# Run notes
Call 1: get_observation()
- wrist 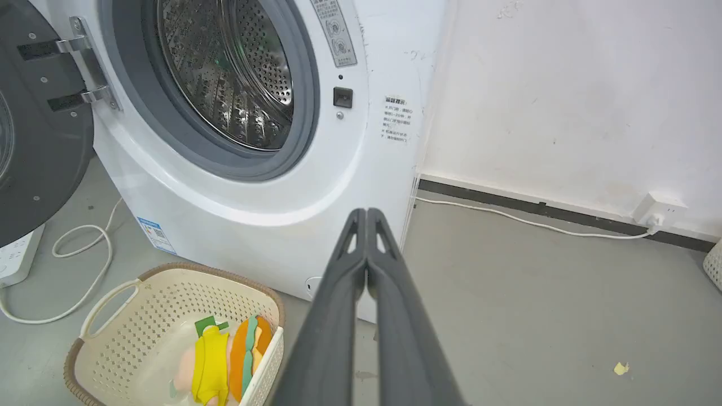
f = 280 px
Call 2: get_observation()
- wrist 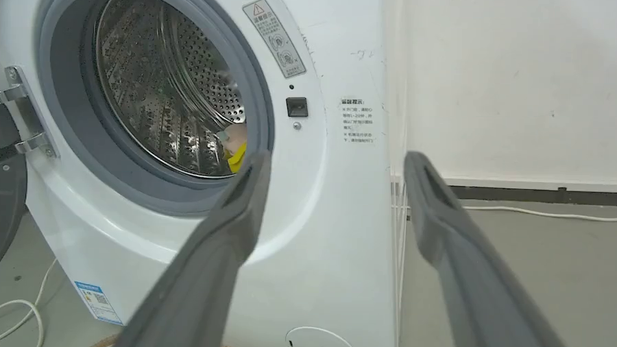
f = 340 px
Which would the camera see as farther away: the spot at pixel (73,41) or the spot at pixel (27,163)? spot at pixel (27,163)
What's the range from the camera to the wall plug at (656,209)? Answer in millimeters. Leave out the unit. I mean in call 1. 743
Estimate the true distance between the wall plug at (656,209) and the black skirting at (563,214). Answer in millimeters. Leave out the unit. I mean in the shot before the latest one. 232
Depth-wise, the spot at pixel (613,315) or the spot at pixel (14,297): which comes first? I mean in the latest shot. spot at pixel (613,315)
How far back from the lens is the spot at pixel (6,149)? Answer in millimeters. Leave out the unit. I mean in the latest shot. 473
